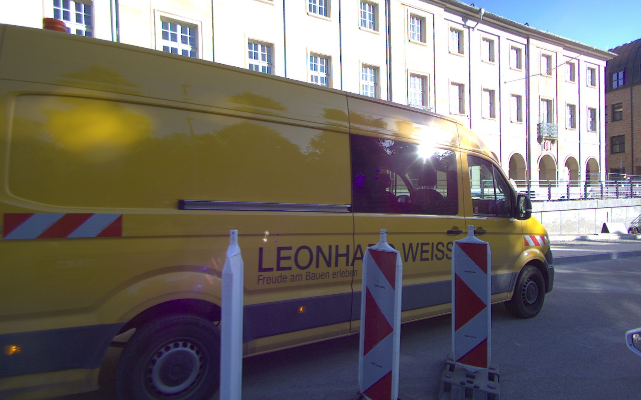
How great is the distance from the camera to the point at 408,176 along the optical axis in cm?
325

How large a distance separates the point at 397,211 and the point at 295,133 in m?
1.27

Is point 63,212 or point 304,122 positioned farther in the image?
point 304,122

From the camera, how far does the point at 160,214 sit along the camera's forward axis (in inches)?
86.5

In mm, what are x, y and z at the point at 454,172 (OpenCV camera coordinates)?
(1490, -320, 3708)

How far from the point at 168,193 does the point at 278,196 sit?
2.64 feet

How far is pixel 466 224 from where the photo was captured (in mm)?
3244

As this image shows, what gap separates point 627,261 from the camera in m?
9.35

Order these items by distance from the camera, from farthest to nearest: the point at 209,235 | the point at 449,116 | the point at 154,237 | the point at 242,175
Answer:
the point at 449,116
the point at 242,175
the point at 209,235
the point at 154,237

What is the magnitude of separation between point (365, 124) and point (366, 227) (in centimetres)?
95

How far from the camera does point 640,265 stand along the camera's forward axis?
863 centimetres

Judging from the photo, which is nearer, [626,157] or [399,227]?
[399,227]

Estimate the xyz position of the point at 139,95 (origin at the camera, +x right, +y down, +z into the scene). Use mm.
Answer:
(-1221, -686, 2192)

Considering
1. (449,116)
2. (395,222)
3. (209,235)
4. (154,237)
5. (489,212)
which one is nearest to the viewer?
(154,237)

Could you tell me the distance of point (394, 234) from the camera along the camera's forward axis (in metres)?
3.22

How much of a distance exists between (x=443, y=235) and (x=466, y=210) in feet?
1.75

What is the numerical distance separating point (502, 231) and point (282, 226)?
3.07m

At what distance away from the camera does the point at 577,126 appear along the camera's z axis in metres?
29.8

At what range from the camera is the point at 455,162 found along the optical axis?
12.3ft

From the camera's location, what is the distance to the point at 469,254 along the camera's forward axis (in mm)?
2746

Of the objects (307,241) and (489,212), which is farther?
(489,212)

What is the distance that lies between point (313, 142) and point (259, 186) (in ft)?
2.07

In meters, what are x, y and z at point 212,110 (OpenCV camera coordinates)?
(-0.81, -0.65, 2.42)
